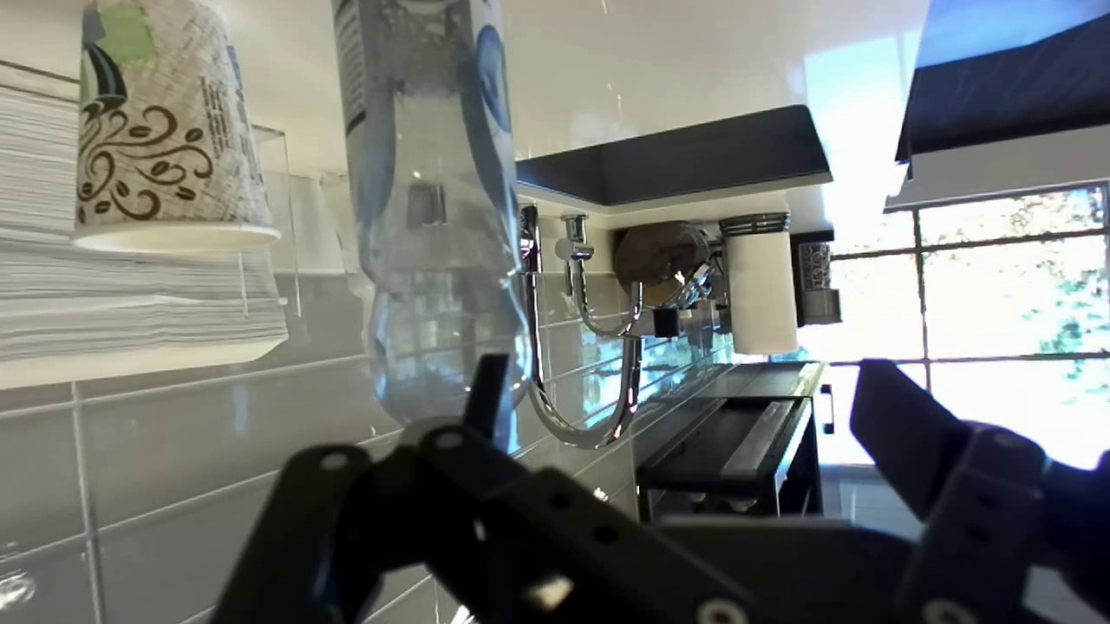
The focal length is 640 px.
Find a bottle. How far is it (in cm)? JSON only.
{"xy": [421, 50], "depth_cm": 19.6}
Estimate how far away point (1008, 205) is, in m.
4.21
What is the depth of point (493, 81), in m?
0.20
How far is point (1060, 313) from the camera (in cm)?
415.3
